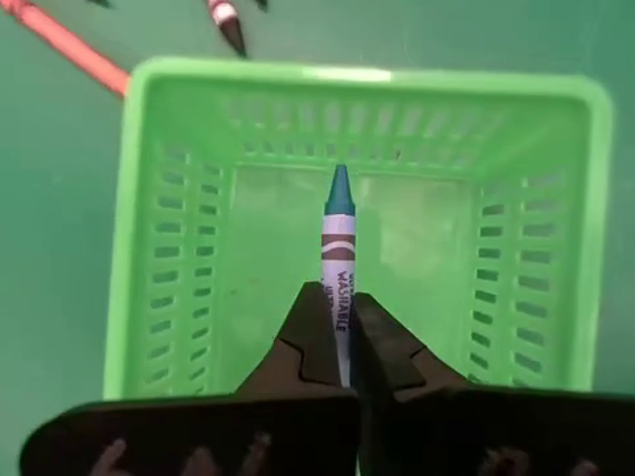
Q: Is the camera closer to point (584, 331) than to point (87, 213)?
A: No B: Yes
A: B
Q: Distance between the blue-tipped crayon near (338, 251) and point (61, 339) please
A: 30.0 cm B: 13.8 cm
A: B
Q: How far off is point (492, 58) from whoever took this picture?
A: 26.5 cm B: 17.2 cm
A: B
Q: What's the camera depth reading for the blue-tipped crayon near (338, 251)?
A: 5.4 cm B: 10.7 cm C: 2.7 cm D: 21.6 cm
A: B
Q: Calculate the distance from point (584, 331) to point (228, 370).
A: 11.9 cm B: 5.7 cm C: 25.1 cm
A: A
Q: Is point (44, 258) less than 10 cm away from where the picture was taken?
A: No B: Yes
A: A
